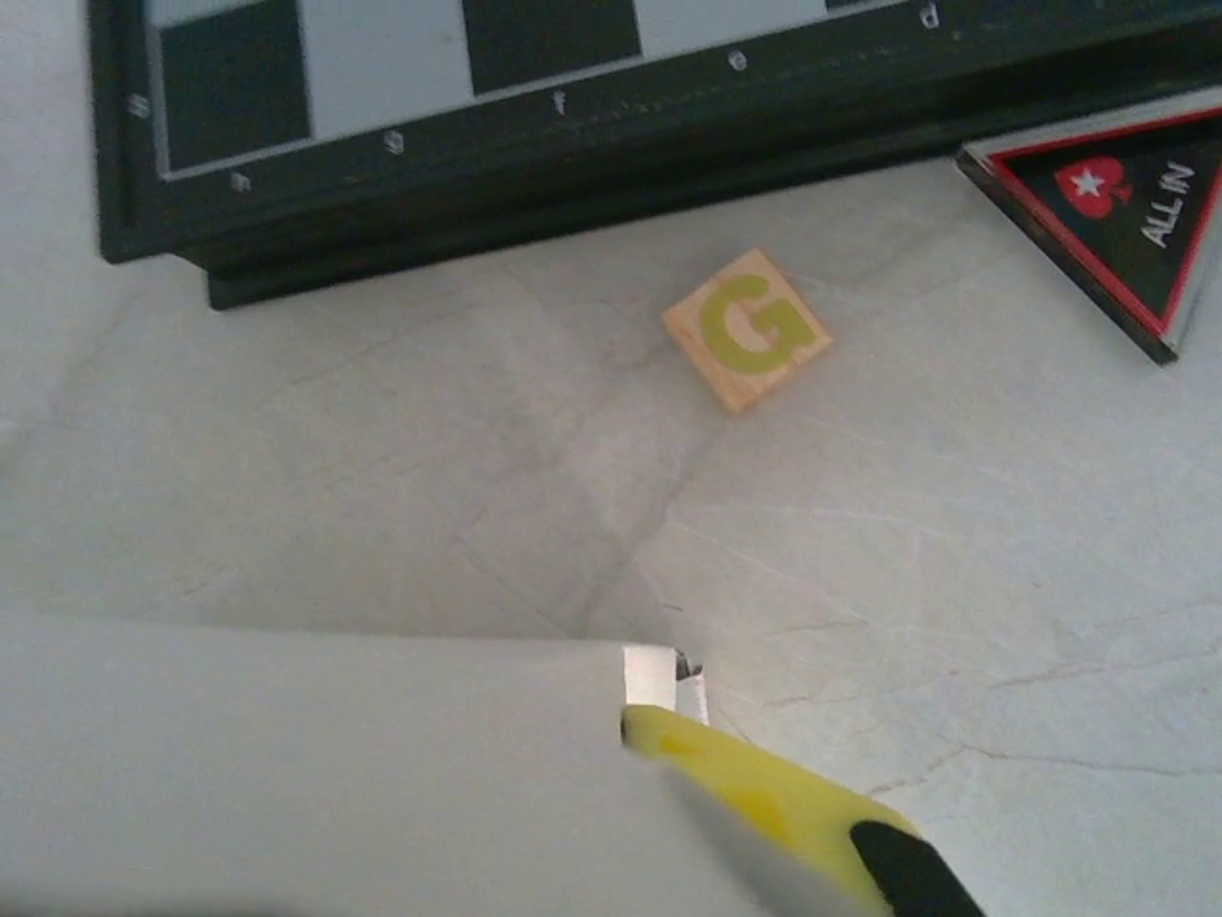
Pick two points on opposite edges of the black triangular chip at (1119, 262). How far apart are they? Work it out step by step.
Actual span ≈ 5.5 cm
Endpoints: (1088, 119), (1138, 345)
Apparent span = √((1138 − 1088)² + (345 − 119)²) = 231 px
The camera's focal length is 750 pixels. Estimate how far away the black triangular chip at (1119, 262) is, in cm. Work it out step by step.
Depth = focal length × actual span ÷ apparent span = 750 × 5.5 ÷ 231 = 17.9 cm
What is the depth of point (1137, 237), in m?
0.17
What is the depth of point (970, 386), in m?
0.18
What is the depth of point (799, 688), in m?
0.18
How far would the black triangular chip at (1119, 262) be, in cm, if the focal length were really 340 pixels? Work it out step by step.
Depth = focal length × actual span ÷ apparent span = 340 × 5.5 ÷ 231 = 8.1 cm
